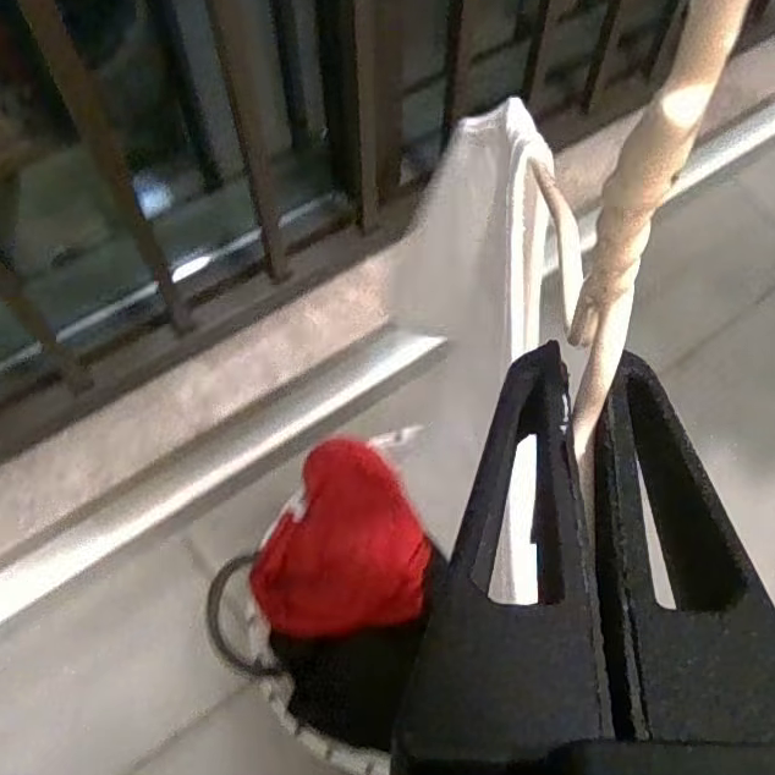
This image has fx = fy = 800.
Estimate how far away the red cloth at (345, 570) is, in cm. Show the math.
Actual size ≈ 17.9 cm
Edge pixels: (312, 638), (394, 472)
Size in the image = √((394 - 312)² + (638 - 472)²) = 185 px
Distance = focal length · actual size / size in the image = 800 · 17.9 / 185 = 77.4 cm
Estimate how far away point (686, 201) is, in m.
1.37
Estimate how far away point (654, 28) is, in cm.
111.2
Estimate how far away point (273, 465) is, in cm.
109.4
